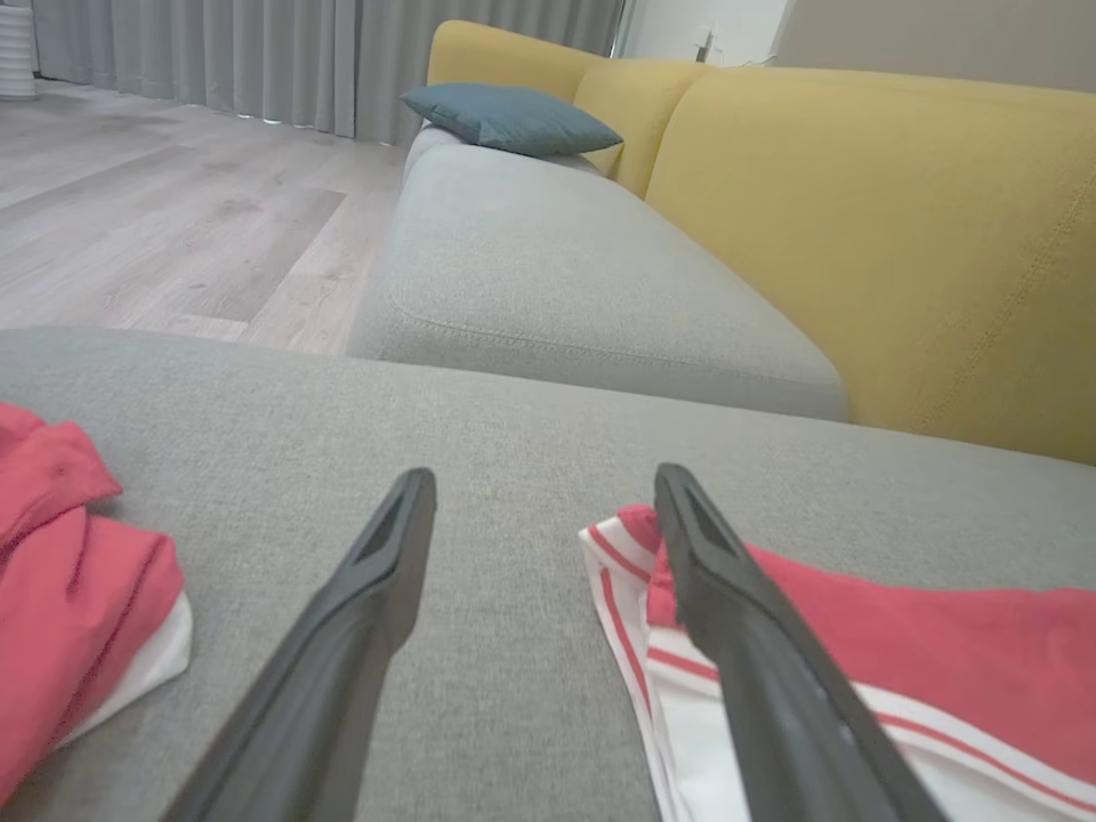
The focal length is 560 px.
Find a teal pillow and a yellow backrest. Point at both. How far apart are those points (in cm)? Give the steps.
Teal pillow: pixel (508, 118), depth ≈ 143.9 cm
Yellow backrest: pixel (994, 235), depth ≈ 53.8 cm
Difference in the image plane ≈ 82.7 cm
Depth difference = 143.9 - 53.8 = 90.1 cm
Total distance = √(difference in the image plane² + depth difference²) = √(82.7² + 90.1²) = 122.3 cm
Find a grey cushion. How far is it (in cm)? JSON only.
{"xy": [544, 283], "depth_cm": 59.3}
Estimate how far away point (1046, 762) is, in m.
0.170
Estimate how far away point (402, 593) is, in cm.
8.1
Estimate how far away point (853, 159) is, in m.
0.743
